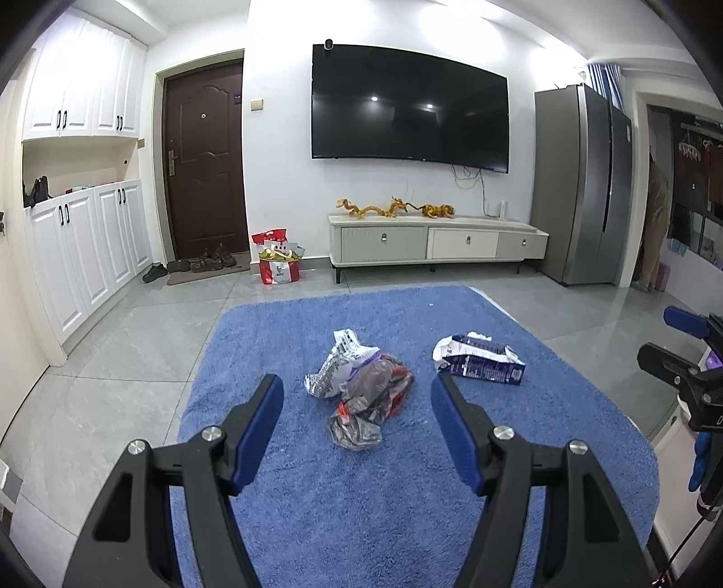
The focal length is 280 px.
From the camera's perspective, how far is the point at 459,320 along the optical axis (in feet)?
1.66

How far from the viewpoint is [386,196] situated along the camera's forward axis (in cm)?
191.7

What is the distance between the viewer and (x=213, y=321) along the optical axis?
1.44 meters

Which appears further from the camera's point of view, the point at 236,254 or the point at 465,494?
the point at 236,254

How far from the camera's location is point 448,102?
157.1 centimetres

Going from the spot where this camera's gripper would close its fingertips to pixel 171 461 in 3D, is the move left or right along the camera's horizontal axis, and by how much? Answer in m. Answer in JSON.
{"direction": "left", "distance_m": 0.057}

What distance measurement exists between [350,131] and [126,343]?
1956 mm

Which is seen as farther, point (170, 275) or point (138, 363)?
point (170, 275)

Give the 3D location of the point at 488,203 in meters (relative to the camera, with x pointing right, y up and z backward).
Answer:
(1.107, 0.855, -2.039)

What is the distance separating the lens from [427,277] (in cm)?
193.9

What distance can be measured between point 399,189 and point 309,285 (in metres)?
0.96

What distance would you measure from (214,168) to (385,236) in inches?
71.91

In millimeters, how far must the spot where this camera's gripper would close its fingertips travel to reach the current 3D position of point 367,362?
232

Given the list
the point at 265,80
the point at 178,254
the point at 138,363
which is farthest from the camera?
the point at 178,254

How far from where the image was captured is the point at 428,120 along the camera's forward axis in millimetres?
1630

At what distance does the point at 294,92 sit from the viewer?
1.48 metres

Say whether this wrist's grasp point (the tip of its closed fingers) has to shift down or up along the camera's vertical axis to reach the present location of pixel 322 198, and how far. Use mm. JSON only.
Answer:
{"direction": "up", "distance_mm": 791}

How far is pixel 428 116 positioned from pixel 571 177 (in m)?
1.24

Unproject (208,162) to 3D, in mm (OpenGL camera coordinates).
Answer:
(-1430, 1373, -2134)

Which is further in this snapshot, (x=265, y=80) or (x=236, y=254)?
(x=236, y=254)

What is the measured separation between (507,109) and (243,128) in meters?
2.07

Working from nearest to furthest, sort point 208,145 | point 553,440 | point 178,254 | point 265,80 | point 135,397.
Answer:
point 553,440 → point 135,397 → point 265,80 → point 208,145 → point 178,254

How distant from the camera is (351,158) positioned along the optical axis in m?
1.76

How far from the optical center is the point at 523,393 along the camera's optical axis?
0.33 m

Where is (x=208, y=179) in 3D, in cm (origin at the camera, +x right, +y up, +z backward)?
(-144.8, 121.5, -221.6)

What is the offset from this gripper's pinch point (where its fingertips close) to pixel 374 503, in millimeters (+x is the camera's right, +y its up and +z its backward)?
(17, -155, -86)

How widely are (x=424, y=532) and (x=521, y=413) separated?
0.20 meters
